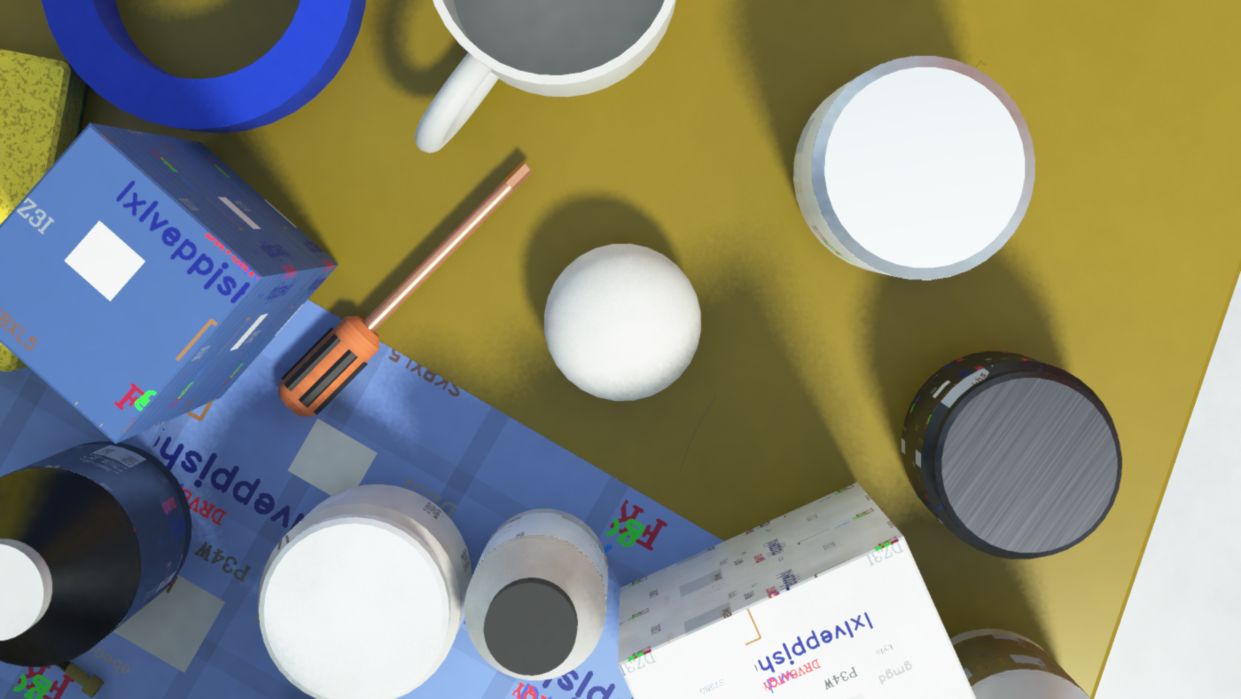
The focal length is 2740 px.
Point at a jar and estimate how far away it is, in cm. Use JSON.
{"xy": [1011, 454], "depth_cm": 92.1}
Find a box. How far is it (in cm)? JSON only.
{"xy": [147, 278], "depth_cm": 80.4}
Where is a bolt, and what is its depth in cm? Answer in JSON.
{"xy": [82, 678], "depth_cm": 101.5}
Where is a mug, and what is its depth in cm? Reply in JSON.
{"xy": [539, 51], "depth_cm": 100.6}
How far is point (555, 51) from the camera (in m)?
1.01
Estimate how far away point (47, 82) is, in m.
0.97
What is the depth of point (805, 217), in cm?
99.9
